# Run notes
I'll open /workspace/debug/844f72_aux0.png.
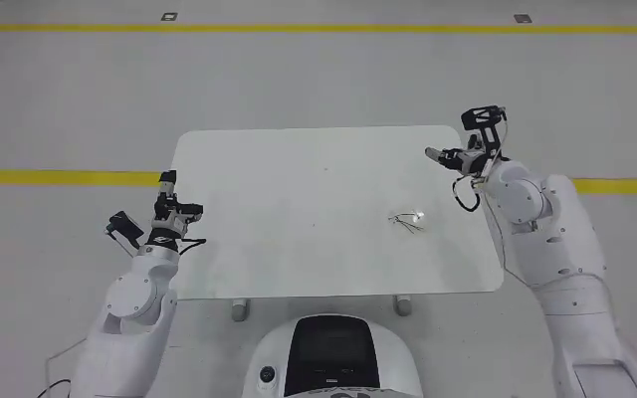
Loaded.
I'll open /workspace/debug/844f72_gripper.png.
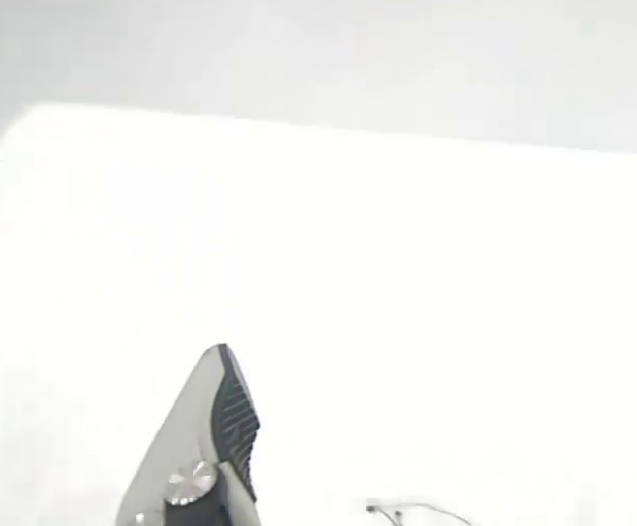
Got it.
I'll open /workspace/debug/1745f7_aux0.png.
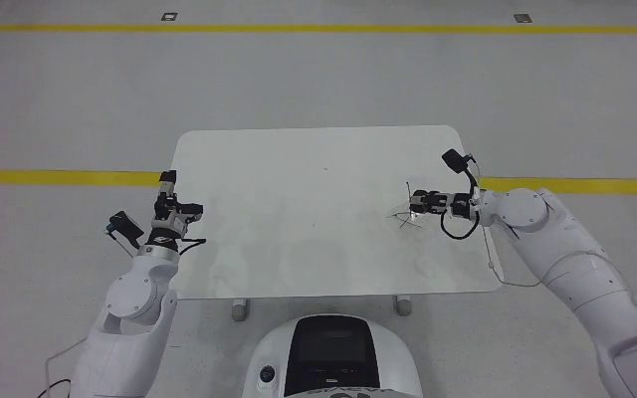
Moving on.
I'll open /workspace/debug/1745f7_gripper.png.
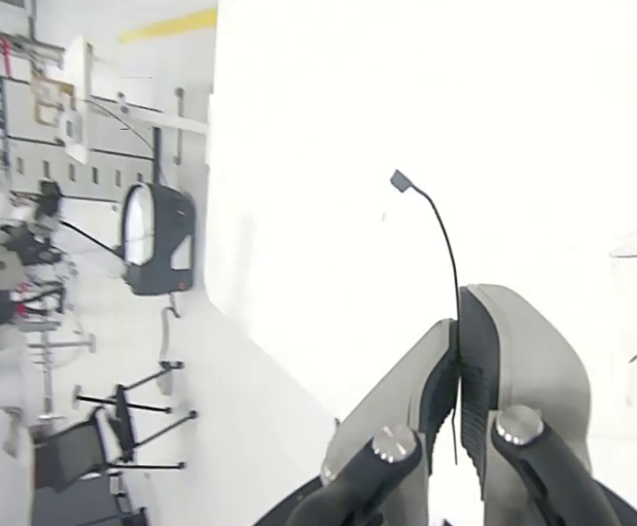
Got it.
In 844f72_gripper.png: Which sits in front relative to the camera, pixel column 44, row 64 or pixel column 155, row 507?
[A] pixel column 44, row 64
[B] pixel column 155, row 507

[B]

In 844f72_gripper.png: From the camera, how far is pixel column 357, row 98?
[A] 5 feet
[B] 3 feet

[A]

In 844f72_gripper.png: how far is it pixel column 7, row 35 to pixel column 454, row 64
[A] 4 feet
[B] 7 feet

[B]

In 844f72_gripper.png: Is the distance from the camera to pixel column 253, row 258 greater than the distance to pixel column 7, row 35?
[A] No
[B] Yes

[A]

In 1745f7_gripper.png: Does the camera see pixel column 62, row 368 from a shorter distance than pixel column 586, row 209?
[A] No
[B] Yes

[A]

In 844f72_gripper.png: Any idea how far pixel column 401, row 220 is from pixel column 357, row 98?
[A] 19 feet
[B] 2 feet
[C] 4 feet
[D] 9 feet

[C]

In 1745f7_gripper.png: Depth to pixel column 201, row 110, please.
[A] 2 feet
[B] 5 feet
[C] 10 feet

[C]

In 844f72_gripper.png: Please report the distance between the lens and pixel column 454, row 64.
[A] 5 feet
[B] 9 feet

[A]

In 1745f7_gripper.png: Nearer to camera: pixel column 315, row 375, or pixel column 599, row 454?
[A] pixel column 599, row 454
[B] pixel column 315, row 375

[A]

